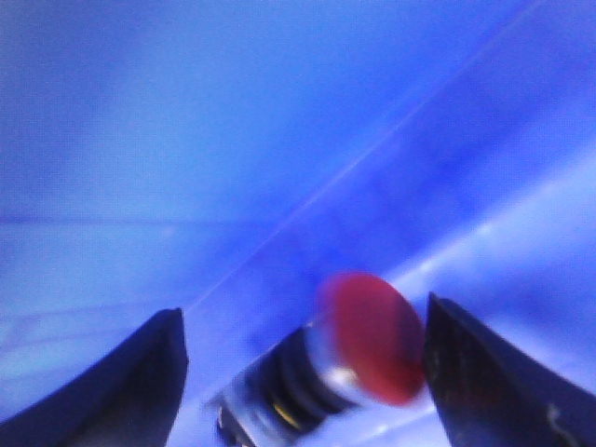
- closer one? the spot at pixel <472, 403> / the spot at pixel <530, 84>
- The spot at pixel <472, 403>
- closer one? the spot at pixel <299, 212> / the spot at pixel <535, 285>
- The spot at pixel <535, 285>
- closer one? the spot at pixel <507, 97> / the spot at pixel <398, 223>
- The spot at pixel <507, 97>
